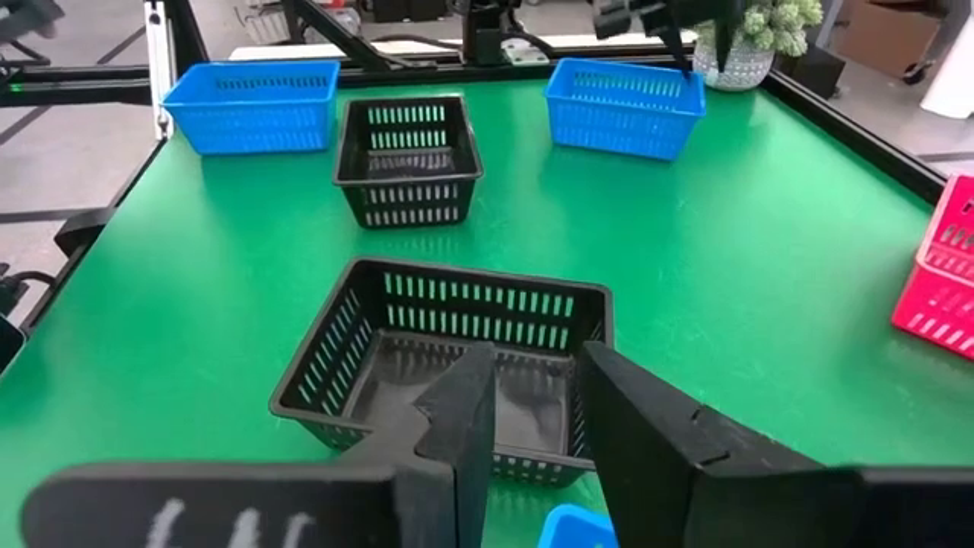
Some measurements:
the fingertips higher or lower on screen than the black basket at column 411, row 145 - Lower.
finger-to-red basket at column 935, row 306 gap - 12.9 inches.
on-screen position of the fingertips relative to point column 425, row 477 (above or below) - Above.
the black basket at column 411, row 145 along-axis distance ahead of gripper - 16.0 inches.
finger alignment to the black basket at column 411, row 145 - Left: 3.5 inches / up: 0.3 inches.
